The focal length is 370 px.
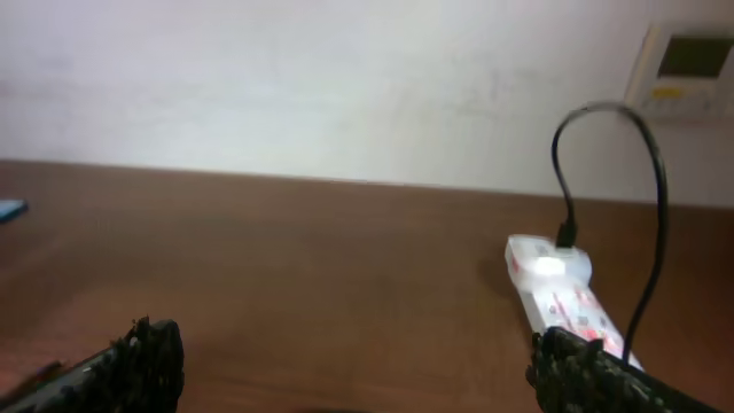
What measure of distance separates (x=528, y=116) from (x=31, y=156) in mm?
867

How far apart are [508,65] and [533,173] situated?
18.0 cm

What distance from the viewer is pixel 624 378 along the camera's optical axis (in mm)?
67

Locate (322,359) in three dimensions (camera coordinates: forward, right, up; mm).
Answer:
(307, -34, -128)

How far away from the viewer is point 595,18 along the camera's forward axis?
1.646 feet

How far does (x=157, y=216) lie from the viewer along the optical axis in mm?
509

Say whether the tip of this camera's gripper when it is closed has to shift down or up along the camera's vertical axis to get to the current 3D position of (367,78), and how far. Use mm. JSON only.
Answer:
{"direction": "up", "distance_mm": 227}

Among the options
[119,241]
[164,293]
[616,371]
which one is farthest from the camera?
[119,241]

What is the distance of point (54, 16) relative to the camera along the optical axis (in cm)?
56.2

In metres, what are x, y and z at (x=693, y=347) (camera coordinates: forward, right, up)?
(0.333, 0.298, -0.128)

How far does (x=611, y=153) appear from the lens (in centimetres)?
58.1

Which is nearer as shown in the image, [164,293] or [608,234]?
[164,293]

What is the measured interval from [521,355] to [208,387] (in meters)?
0.26

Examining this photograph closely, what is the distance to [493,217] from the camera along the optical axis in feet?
1.77

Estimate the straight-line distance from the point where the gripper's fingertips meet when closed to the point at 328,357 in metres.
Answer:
0.24

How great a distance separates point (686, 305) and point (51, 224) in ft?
2.47

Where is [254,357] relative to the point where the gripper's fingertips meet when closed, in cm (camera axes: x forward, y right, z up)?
(21.2, -9.1, -9.1)

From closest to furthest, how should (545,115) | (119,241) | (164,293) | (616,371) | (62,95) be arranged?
(616,371), (164,293), (119,241), (545,115), (62,95)

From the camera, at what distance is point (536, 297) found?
1.127ft

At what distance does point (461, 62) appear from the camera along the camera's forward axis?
0.54 m

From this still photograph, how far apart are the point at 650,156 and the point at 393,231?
16.96 inches

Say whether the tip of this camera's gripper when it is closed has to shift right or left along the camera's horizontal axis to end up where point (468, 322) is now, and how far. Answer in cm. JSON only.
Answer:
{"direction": "right", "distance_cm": 9.9}

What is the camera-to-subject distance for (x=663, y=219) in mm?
528

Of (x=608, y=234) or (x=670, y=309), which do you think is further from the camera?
(x=608, y=234)

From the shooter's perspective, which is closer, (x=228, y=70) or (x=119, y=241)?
(x=119, y=241)

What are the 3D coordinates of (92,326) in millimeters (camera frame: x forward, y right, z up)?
(330, -243, -108)

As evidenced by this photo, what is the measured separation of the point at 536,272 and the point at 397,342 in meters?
0.14
